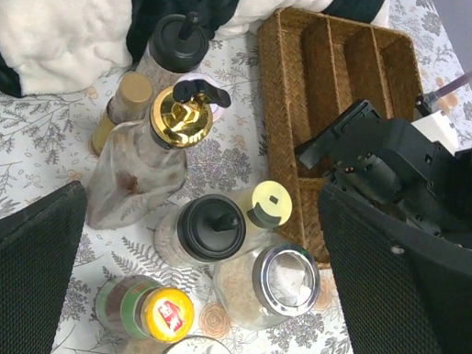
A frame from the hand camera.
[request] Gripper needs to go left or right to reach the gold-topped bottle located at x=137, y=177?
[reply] left
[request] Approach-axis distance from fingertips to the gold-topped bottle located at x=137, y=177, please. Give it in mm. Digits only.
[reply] 69
